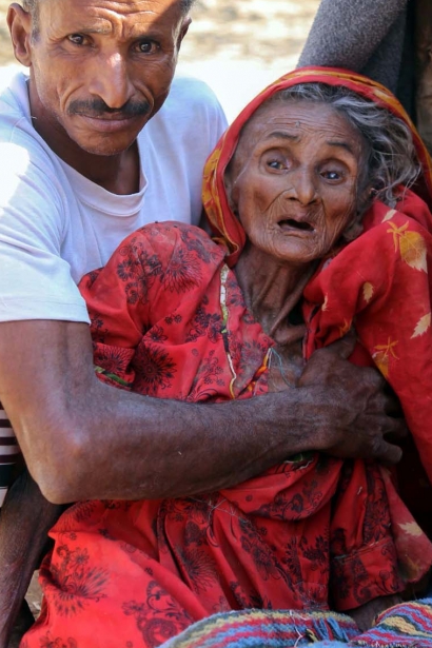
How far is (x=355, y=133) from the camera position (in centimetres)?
263

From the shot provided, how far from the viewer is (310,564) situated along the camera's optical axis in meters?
2.46

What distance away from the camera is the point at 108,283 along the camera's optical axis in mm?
2425

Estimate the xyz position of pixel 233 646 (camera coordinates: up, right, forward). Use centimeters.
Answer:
(-68, 4, 207)

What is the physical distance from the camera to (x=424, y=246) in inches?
99.3

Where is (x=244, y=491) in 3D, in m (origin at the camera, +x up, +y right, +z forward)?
(-0.41, 0.07, 2.38)

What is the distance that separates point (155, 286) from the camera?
2450 millimetres

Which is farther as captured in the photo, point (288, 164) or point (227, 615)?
point (288, 164)

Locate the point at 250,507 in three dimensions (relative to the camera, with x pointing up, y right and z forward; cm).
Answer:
(-45, 8, 238)

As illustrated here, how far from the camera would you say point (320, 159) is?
258cm

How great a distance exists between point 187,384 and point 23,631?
84cm

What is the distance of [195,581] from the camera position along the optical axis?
2.30 meters

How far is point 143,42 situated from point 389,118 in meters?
0.75

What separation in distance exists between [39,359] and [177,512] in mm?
550

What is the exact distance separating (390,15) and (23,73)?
1.09 meters

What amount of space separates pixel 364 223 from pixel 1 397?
3.66ft

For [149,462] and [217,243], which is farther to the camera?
[217,243]

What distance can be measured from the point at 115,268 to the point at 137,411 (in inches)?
16.9

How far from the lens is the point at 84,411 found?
211 cm

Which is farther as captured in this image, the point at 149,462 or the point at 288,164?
the point at 288,164

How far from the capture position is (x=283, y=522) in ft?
8.01
